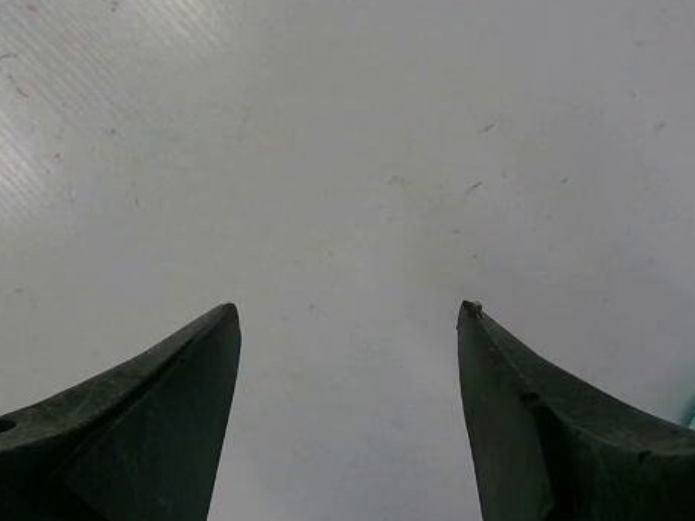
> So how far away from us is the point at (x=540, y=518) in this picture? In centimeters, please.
Approximately 7.6 cm.
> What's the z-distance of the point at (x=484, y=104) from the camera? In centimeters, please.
Around 35.5 cm.
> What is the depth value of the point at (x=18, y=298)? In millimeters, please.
Roughly 332 mm from the viewpoint.
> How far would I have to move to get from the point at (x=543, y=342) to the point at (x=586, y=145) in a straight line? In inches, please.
I'd say 5.1 in.
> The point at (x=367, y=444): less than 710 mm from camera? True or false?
true
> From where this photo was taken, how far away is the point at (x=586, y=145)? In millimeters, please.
About 370 mm.
